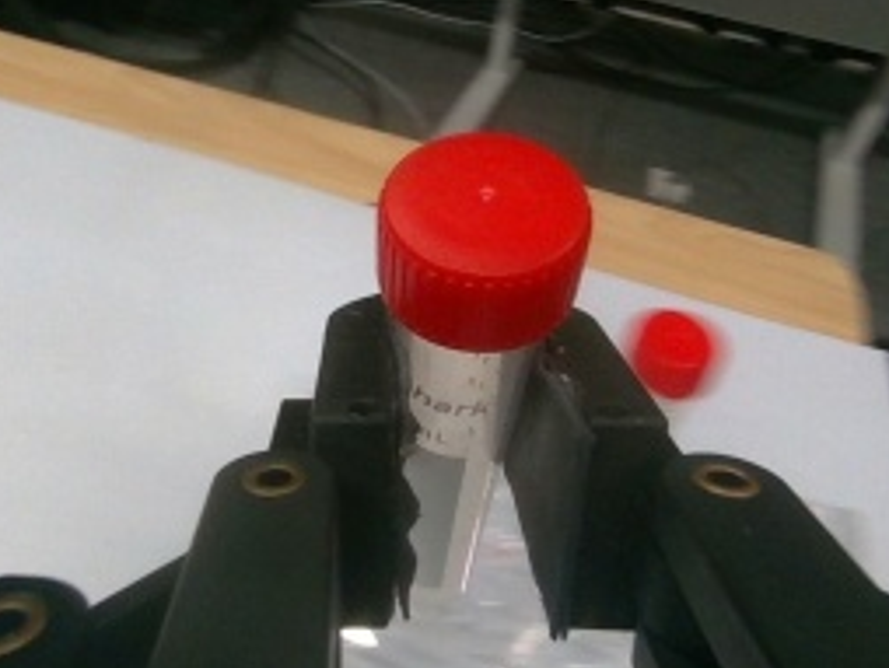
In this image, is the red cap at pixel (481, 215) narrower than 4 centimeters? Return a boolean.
True
